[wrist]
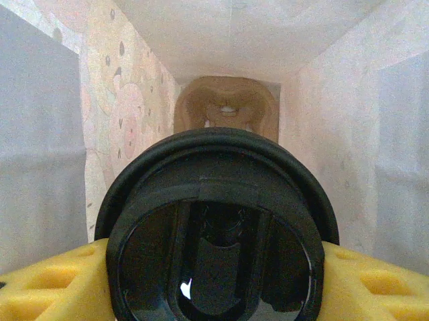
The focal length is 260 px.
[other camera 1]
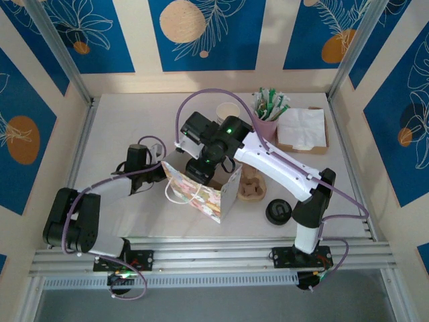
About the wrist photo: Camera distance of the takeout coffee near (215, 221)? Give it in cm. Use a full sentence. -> In camera coordinates, the takeout coffee near (215, 221) has a depth of 7.5 cm.
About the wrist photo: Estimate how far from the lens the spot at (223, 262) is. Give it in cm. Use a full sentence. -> In camera coordinates, the spot at (223, 262) has a depth of 7.6 cm.
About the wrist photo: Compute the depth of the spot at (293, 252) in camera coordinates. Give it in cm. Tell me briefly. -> The depth at the spot at (293, 252) is 7.4 cm.
